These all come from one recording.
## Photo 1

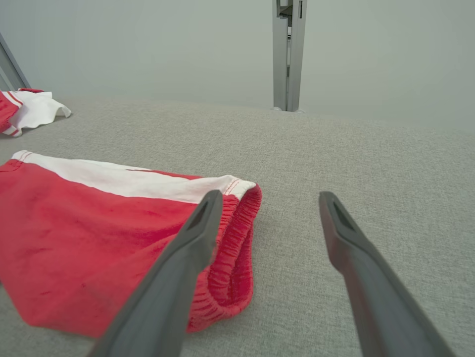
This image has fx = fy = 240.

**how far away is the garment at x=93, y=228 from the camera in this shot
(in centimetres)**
about 21.1 cm

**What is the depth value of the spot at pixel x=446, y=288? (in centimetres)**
about 16.4 cm

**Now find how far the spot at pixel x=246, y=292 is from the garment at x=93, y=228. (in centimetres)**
about 13.7 cm

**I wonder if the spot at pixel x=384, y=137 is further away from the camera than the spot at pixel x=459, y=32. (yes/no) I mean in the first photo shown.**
no

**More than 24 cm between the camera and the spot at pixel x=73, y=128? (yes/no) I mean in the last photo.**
yes

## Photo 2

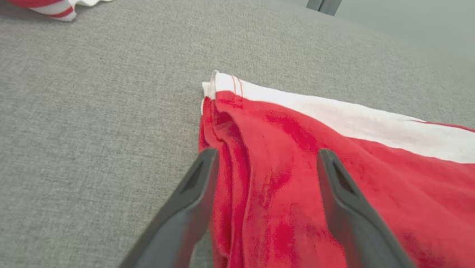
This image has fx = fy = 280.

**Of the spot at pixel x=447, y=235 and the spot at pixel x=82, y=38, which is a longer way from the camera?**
the spot at pixel x=82, y=38

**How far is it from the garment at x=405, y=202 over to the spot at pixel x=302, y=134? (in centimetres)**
about 6.9 cm

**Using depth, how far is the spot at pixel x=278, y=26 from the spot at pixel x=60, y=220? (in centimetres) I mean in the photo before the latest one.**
about 60.6 cm

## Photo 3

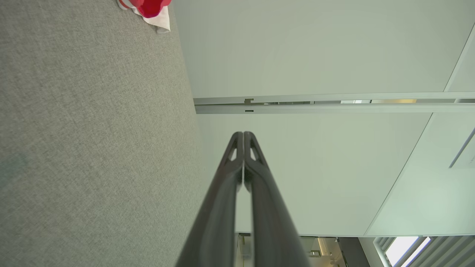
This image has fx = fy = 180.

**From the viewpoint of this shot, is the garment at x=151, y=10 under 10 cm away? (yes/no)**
no

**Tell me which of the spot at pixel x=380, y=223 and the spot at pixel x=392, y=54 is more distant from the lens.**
the spot at pixel x=380, y=223

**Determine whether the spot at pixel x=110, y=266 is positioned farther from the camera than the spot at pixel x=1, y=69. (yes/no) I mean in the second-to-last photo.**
no

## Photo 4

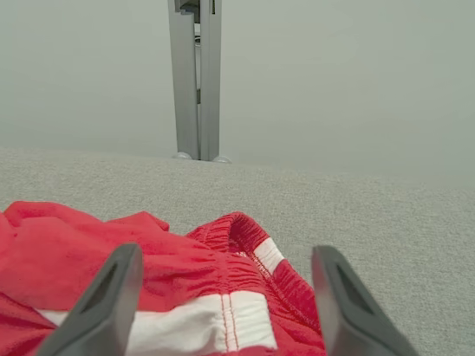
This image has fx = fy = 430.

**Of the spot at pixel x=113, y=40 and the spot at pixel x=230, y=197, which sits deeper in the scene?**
the spot at pixel x=113, y=40

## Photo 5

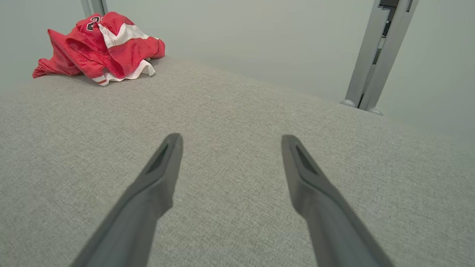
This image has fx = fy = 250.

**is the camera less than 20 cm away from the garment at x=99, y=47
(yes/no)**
no

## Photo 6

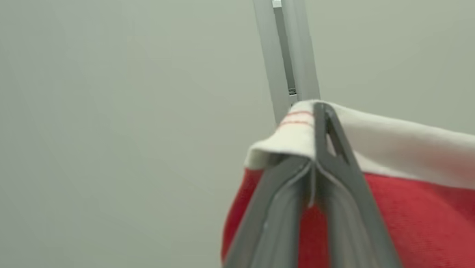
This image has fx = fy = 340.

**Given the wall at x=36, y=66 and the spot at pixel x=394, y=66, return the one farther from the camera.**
the spot at pixel x=394, y=66

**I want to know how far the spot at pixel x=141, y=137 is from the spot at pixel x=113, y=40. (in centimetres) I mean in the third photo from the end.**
about 16.5 cm

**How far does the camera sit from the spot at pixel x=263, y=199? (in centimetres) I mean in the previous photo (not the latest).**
about 22.3 cm

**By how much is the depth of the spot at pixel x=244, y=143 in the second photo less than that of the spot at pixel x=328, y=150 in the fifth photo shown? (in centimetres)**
13.3 cm

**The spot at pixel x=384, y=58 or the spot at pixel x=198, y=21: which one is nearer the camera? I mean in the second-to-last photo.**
the spot at pixel x=384, y=58

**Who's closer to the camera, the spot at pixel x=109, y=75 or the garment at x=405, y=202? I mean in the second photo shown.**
the garment at x=405, y=202

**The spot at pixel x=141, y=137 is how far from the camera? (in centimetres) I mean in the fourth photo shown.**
about 76.2 cm

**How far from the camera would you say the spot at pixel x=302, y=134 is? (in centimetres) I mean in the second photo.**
about 16.5 cm

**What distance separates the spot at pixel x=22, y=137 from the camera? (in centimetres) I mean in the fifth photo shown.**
about 28.7 cm

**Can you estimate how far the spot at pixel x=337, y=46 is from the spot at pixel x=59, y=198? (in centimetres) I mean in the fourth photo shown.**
about 47.9 cm

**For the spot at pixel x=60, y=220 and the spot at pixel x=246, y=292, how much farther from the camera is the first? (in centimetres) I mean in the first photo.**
about 5.5 cm

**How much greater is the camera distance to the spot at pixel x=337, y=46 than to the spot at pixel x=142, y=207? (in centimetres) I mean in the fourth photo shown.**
about 31.8 cm

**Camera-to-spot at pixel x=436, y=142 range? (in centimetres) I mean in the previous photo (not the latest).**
about 31.3 cm

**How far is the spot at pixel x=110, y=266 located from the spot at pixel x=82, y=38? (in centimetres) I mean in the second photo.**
about 16.3 cm

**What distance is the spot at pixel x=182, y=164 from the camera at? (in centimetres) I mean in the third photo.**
about 34.0 cm

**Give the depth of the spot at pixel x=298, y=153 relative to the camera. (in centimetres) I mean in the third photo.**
about 84.4 cm

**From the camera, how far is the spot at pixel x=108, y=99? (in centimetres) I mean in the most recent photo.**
about 48.6 cm

